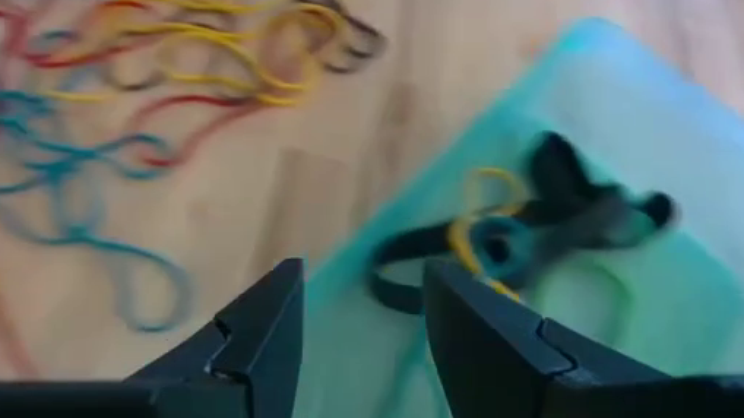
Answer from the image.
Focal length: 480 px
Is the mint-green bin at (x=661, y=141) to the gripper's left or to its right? Right
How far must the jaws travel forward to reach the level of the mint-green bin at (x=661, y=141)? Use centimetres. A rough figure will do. 20 cm
